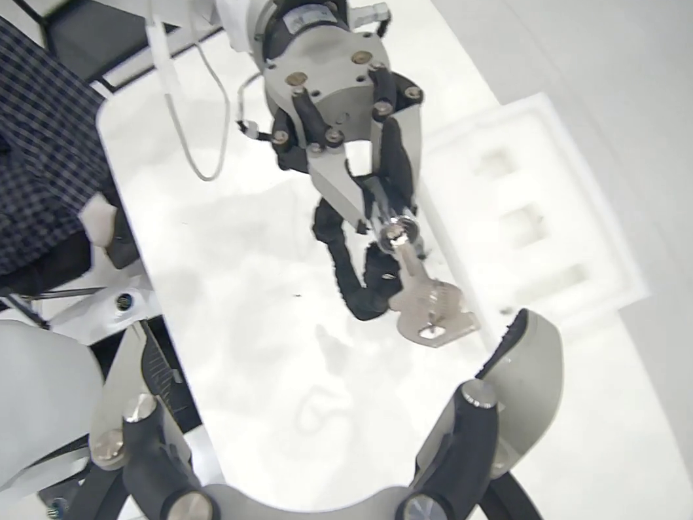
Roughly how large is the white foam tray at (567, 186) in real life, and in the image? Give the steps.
Real size ≈ 31.7 cm
Edge pixels: (479, 111), (576, 328)
Size in pixels = √((576 - 479)² + (328 - 111)²) = 238 px
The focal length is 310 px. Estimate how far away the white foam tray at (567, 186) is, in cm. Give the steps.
Depth = focal length · real size / size in pixels = 310 · 31.7 / 238 = 41.3 cm
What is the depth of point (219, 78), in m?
0.507
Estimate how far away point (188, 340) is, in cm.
48.3
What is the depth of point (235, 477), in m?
0.459
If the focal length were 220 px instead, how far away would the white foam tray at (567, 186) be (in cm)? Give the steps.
Depth = focal length · real size / size in pixels = 220 · 31.7 / 238 = 29.3 cm
